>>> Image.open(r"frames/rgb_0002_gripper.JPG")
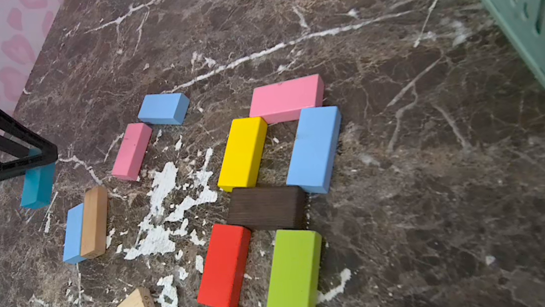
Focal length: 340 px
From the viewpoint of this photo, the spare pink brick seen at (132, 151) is 15 inches away.
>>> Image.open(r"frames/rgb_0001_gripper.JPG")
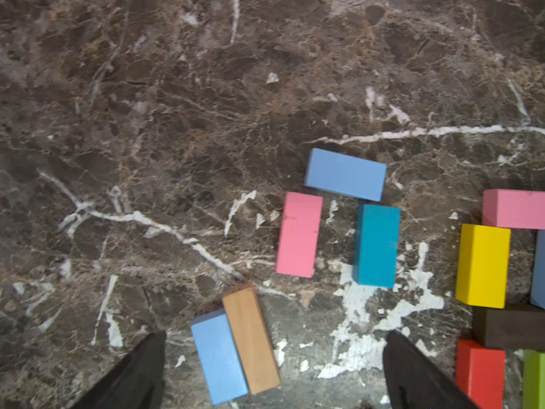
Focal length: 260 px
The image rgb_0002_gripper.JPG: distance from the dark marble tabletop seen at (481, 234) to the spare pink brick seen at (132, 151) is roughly 13 inches
